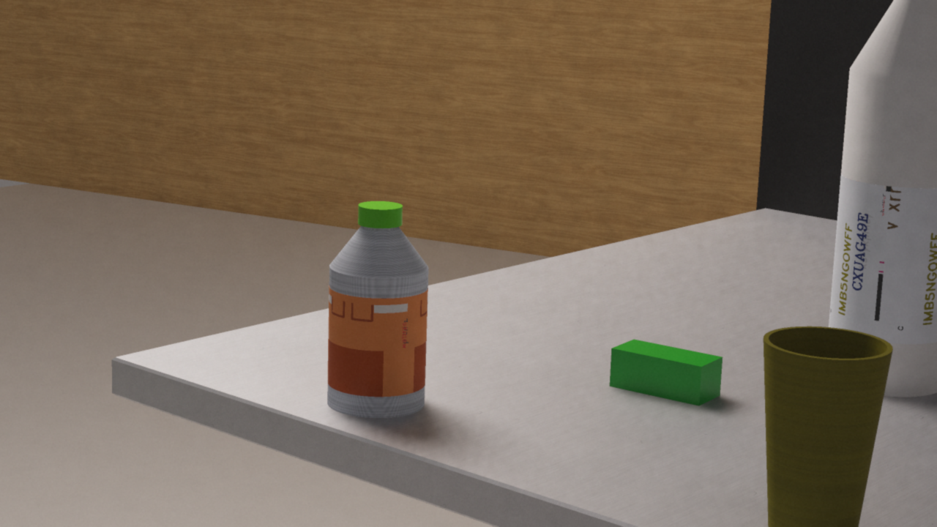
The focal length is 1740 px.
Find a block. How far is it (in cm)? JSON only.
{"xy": [666, 372], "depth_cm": 124.3}
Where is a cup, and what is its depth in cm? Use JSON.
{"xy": [820, 422], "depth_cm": 95.4}
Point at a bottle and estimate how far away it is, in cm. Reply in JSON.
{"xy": [378, 319], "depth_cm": 116.5}
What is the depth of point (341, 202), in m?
5.698
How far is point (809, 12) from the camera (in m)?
1.914
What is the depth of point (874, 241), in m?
1.254
